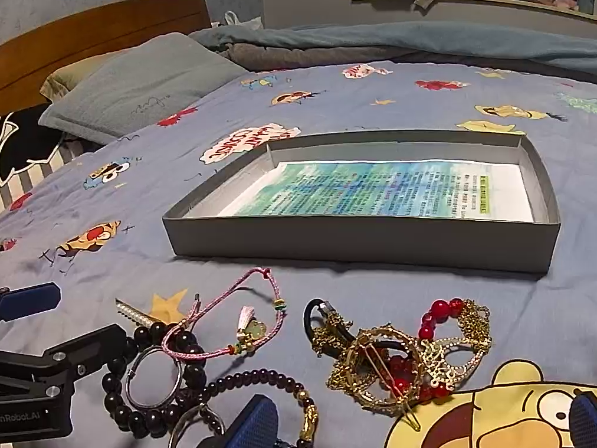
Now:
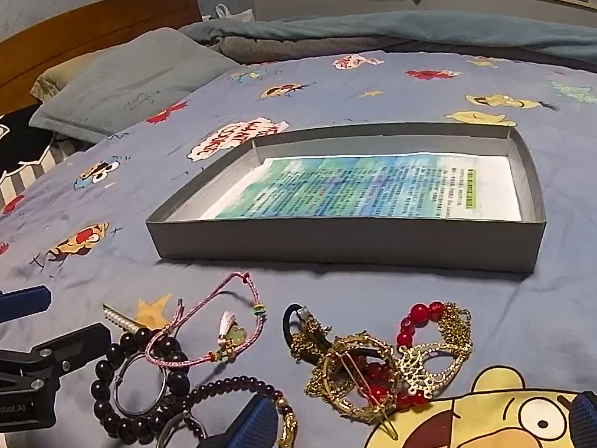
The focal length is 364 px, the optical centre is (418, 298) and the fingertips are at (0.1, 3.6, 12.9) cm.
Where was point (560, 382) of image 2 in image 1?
[578, 374]
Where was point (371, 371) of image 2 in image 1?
[393, 364]
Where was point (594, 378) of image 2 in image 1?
out of view
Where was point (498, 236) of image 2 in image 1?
[515, 236]
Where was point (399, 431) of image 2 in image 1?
[421, 422]
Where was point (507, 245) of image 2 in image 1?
[523, 245]
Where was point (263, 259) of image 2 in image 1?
[282, 257]
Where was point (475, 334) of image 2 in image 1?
[494, 330]
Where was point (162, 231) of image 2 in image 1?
[179, 227]
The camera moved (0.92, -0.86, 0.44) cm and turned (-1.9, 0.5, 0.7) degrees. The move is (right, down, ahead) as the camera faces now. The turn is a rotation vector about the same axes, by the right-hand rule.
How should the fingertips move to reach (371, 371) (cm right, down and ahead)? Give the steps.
Match in image 1: (393, 364)
Lens distortion: small
Without the rotation = (393, 364) rotated by (1.9, -0.5, -0.7) degrees = (391, 352)
Shift in x = 391 - 371 = 20 px
Pixels from centre = 391 - 418 = -27 px
Depth = (focal length * move right - pixels from centre * move ahead) / shift = (364 * 0.92 - (-27) * 0.44) / 20 = (334.88 - (-11.88)) / 20 = 346.76 / 20 = 17.3 cm
Right of the camera = (x - centre x) * depth / focal length = (371 - 418) * 17.3 / 364 = -2.2 cm
Down from the camera = (y - centre y) * depth / focal length = (371 - 298) * 17.3 / 364 = 3.5 cm
From the fingertips = (right, down, depth) - fingertips = (-2.2, 3.5, 17.3) - (0.1, 3.6, 12.9) = (-2.3, -0.1, 4.4) cm
Would closing now pinch that exact spot? no
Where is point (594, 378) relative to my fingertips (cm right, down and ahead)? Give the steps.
Match in image 1: out of view, so can't triangulate
Depth ~ 15.6 cm
Right of the camera ~ 8.4 cm
Down from the camera ~ 3.8 cm
From the fingertips = (right, down, depth) - fingertips = (8.4, 3.8, 15.6) - (0.1, 3.6, 12.9) = (8.3, 0.2, 2.7) cm
Would closing now pinch that exact spot? no
